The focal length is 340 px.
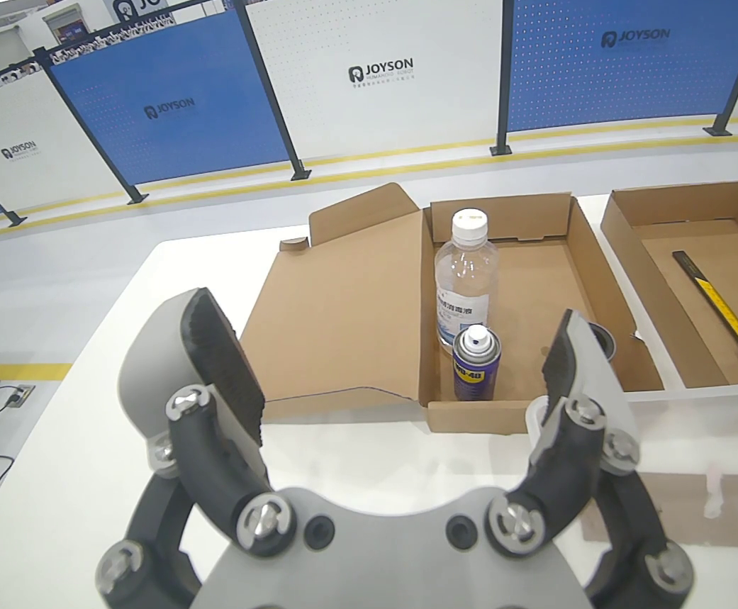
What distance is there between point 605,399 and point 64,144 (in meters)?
3.760

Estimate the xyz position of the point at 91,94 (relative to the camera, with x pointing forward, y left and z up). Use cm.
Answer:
(226.3, 192.9, 144.8)

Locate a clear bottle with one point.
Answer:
(466, 287)

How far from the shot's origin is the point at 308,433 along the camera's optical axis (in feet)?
1.263

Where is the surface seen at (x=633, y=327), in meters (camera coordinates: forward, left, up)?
(0.317, -0.263, -0.024)

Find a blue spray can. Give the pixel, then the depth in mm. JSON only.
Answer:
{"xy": [477, 361], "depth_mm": 295}

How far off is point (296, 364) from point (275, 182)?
7.801ft

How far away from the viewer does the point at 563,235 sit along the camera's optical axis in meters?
0.495

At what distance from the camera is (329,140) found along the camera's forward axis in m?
2.406

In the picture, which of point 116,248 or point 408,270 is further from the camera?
point 116,248

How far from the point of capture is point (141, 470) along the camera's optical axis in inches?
15.63

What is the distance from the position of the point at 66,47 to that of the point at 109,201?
3.913 feet

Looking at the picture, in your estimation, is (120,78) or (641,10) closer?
(641,10)

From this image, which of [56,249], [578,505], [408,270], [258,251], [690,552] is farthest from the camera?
[56,249]

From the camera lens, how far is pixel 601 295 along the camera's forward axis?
38.0 cm

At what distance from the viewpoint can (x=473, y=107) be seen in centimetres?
211.9

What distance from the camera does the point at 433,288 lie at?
0.474 metres

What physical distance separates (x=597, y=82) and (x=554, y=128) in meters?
0.366

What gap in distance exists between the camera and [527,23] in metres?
1.738
